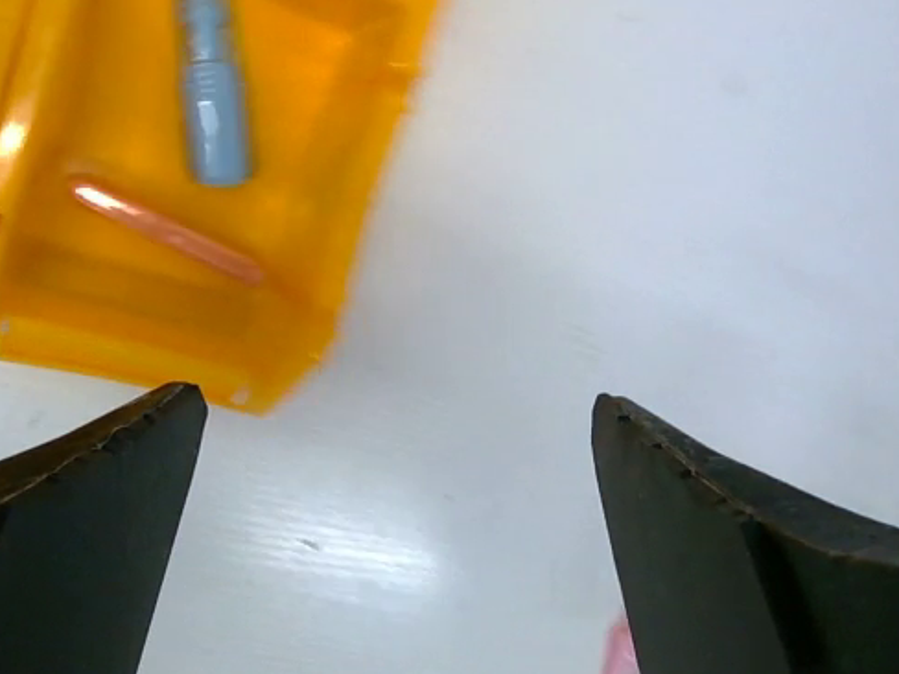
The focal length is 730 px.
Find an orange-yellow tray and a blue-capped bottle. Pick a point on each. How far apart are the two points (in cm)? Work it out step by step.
Orange-yellow tray: pixel (35, 26), depth ~ 21.0 cm
Blue-capped bottle: pixel (214, 131), depth ~ 29.0 cm
Difference in the image plane ~ 3.1 cm
Depth difference = 29.0 - 21.0 = 8.0 cm
Distance = sqrt(difference in the image plane**2 + depth difference**2) = sqrt(3.1**2 + 8.0**2) = 8.6 cm
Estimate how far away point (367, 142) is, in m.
0.26
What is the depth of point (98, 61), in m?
0.28
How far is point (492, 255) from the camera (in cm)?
37.3
